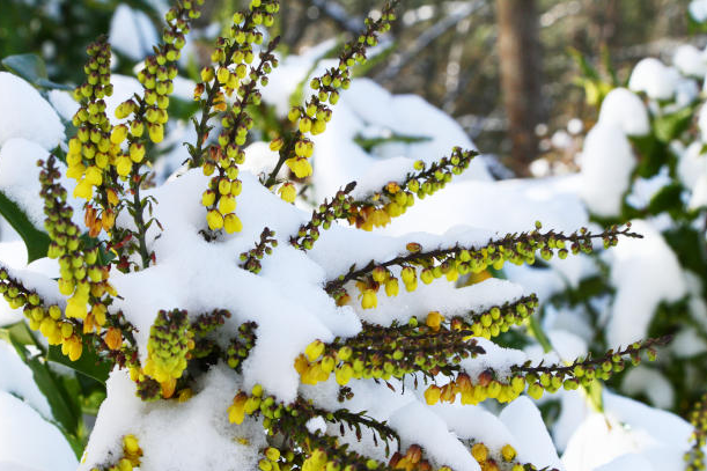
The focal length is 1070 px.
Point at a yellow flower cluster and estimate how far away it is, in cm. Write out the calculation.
Pixel: (324, 95)
Opposite edges: (280, 192), (389, 5)
Size in the image = √((389 - 280)² + (192 - 5)²) = 216 px
True size ≈ 12.1 cm
Depth = focal length · true size / size in the image = 1070 · 12.1 / 216 = 59.9 cm
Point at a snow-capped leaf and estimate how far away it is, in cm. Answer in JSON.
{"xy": [17, 222], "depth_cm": 67.8}
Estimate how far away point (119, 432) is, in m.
0.568
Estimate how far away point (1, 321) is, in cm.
83.6
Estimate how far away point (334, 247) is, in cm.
62.6
